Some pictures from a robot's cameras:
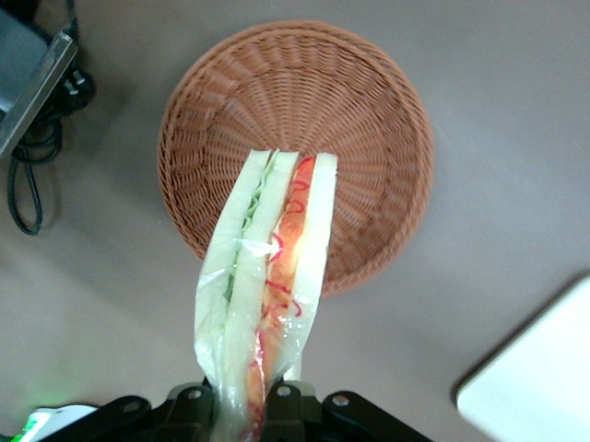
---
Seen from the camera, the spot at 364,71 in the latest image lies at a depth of 14.1in.
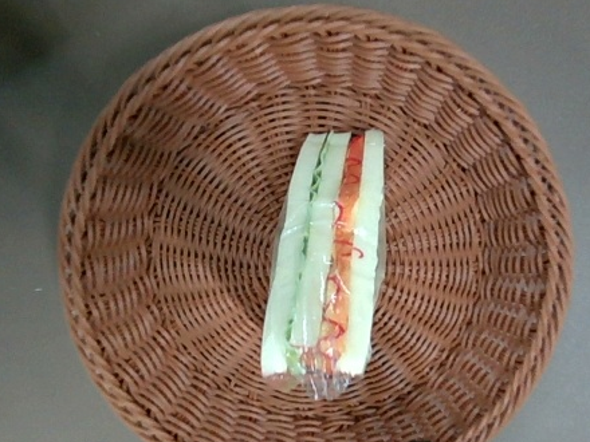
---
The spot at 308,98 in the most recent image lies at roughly 12.9in from the camera.
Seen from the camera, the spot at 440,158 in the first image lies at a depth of 16.4in.
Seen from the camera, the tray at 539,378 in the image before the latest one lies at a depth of 18.9in.
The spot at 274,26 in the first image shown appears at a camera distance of 13.6in.
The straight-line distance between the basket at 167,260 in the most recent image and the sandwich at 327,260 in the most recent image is 5.4in.
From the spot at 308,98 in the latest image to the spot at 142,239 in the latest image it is 5.4in.
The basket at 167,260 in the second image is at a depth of 13.6in.
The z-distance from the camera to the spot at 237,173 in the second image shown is 13.1in.
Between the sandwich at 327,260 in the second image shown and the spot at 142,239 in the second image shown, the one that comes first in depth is the sandwich at 327,260 in the second image shown.
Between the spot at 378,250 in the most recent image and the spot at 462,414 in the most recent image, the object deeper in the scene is the spot at 462,414 in the most recent image.
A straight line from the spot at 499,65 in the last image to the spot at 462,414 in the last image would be 8.8in long.
